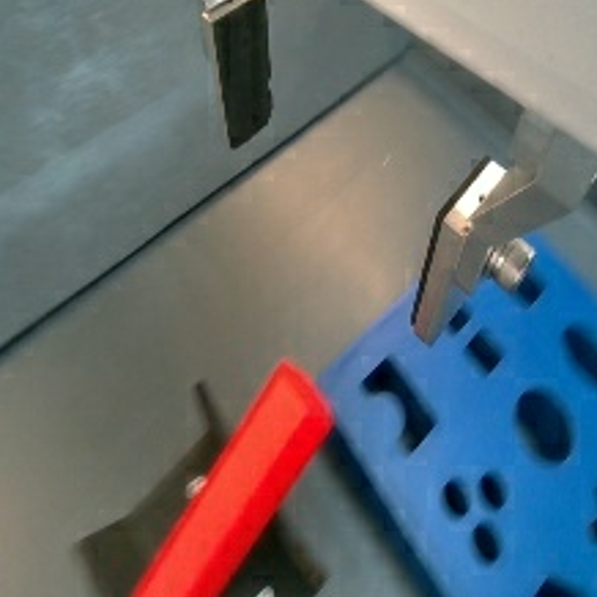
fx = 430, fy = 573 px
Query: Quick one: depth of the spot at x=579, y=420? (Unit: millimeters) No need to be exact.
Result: 307 mm.
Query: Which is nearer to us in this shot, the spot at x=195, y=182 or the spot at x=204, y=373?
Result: The spot at x=204, y=373.
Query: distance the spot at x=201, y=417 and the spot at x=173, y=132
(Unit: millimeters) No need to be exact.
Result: 203 mm.
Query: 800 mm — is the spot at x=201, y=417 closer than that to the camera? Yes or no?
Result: Yes.
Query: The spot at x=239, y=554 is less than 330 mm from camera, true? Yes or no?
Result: Yes.
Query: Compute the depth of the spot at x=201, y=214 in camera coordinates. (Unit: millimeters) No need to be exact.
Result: 424 mm.
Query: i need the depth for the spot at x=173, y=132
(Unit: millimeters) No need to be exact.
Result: 406 mm.
